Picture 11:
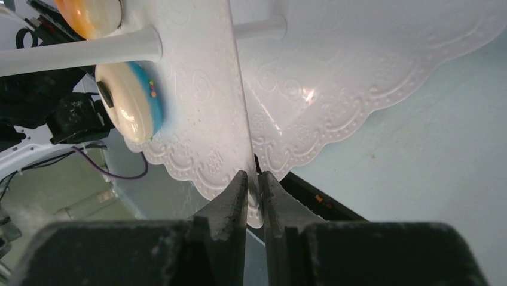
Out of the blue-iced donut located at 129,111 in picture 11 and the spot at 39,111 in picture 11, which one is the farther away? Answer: the spot at 39,111 in picture 11
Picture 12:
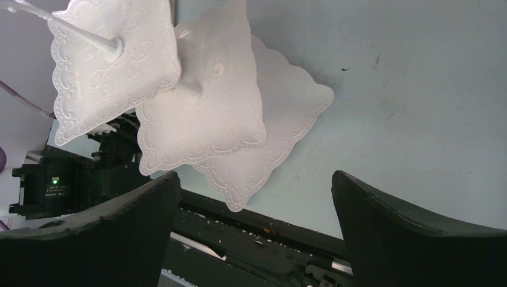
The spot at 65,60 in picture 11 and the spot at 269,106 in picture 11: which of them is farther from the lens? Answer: the spot at 269,106 in picture 11
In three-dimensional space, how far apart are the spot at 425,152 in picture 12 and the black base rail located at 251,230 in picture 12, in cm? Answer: 28 cm
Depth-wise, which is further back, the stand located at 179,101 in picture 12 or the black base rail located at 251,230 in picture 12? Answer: the black base rail
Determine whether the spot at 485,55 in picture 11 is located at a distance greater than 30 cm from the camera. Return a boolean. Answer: false
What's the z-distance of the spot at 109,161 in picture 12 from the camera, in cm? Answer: 43 cm
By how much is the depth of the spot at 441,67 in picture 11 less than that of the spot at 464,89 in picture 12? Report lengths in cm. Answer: 16 cm
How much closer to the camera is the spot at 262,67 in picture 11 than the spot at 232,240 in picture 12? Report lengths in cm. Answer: 16 cm
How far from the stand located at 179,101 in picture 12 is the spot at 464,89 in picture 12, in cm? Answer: 38 cm
